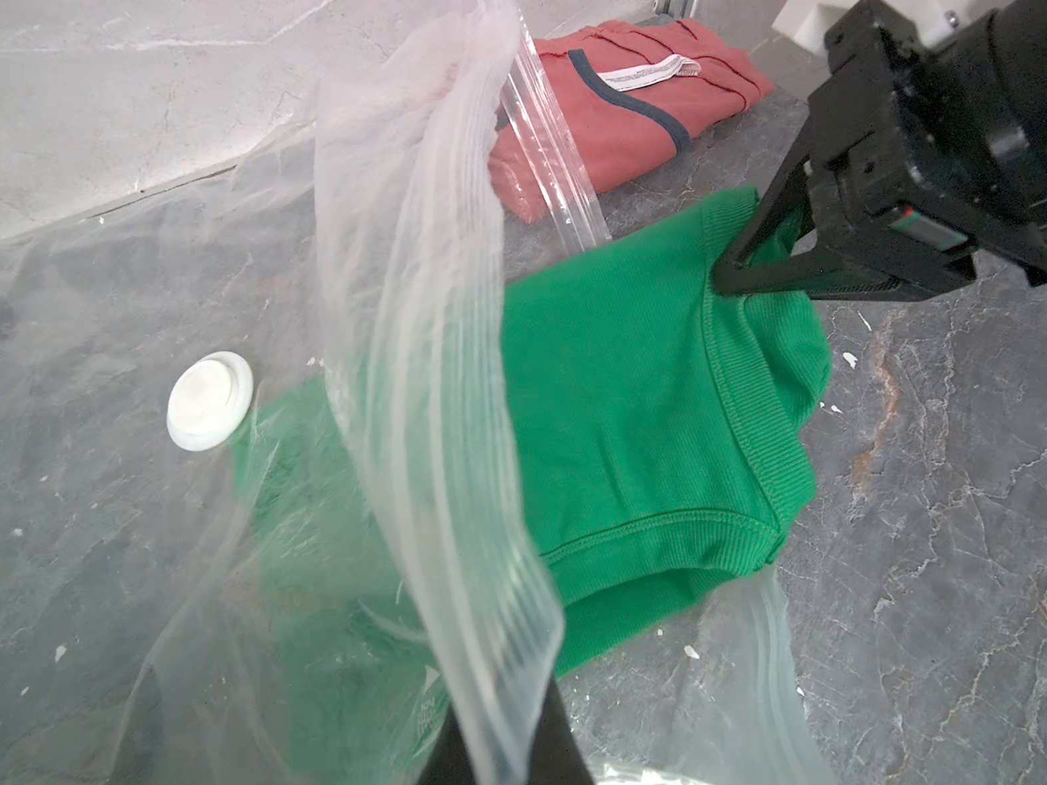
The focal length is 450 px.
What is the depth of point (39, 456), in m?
0.25
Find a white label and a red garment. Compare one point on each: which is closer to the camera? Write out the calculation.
White label: pixel (628, 79), depth ≈ 39.9 cm
Red garment: pixel (623, 140), depth ≈ 35.3 cm
Comparison: 35.3 < 39.9
Closer to the camera: red garment
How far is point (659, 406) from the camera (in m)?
0.18
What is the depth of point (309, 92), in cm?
40.4
